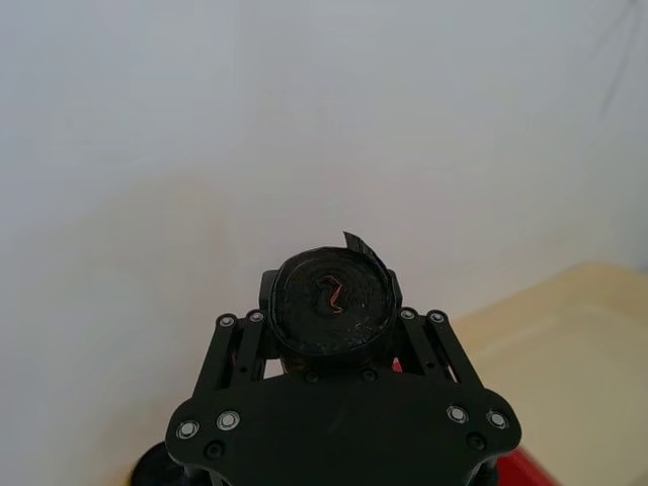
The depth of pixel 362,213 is 35 centimeters.
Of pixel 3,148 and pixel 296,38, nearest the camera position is pixel 3,148.
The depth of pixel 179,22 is 23 centimeters.
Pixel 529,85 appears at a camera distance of 38 centimeters.
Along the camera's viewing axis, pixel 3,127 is 22 centimeters out.
